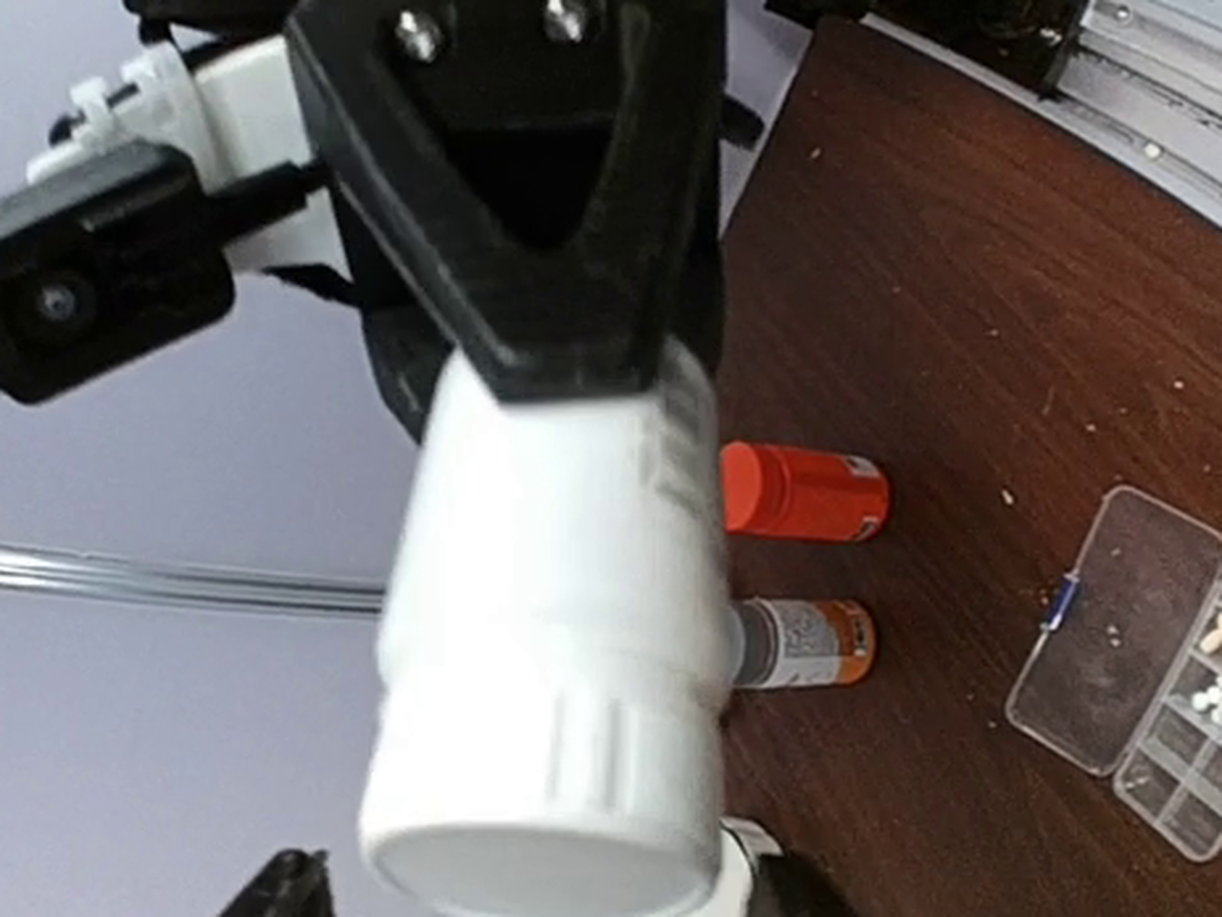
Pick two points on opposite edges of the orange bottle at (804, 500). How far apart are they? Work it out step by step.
Physical span ≈ 5.3 cm
Opposite edges: (801, 540), (808, 450)
Span in the image = √((808 - 801)² + (540 - 450)²) = 90 px
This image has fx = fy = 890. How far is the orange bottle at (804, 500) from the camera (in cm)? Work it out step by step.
Distance = focal length · physical span / span in the image = 890 · 5.3 / 90 = 52.4 cm
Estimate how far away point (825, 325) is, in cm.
59.7
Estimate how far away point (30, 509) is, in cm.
81.2
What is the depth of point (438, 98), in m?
0.115
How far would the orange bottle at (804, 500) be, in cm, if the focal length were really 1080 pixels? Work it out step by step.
Distance = focal length · physical span / span in the image = 1080 · 5.3 / 90 = 63.6 cm
